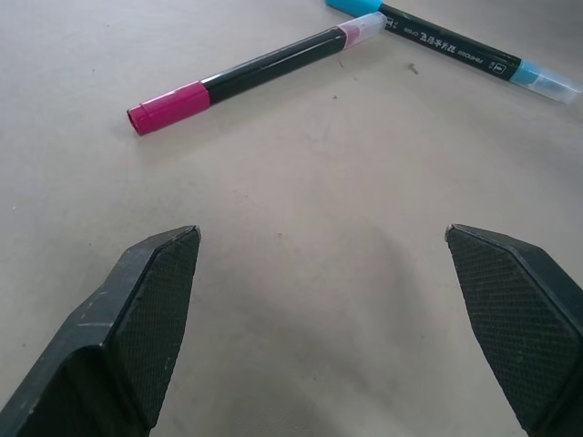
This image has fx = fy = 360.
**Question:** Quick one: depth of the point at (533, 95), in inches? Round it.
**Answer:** Around 7 in.

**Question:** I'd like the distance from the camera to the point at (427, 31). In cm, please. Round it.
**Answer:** Estimated at 19 cm.

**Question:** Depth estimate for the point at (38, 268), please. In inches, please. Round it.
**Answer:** Somewhere near 4 in.

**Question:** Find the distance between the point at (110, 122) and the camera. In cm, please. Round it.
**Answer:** Maybe 13 cm.

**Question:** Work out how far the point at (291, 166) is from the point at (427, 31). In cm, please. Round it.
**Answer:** About 12 cm, straight-line.

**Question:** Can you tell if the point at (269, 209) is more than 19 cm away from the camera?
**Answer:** no

